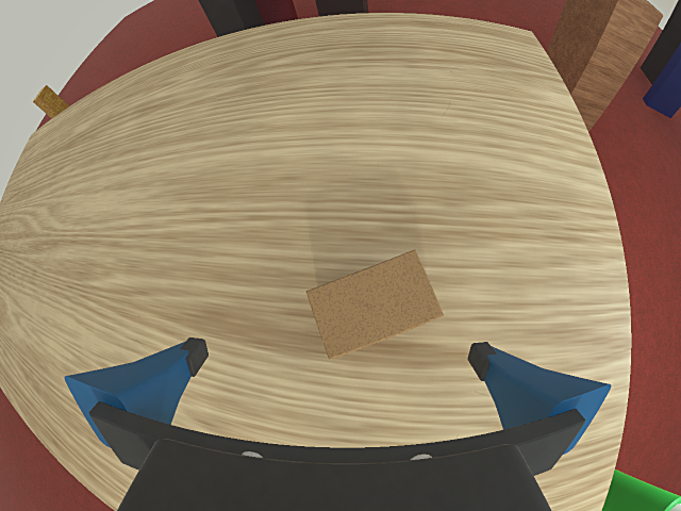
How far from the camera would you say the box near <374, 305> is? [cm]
Along the camera's viewing axis, the box near <374, 305> is 15.5 cm out.
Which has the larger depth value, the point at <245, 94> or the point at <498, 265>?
Looking at the point at <245, 94> and the point at <498, 265>, the one further back is the point at <245, 94>.
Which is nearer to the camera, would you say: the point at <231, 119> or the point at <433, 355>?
Of the point at <231, 119> and the point at <433, 355>, nearest the camera position is the point at <433, 355>.
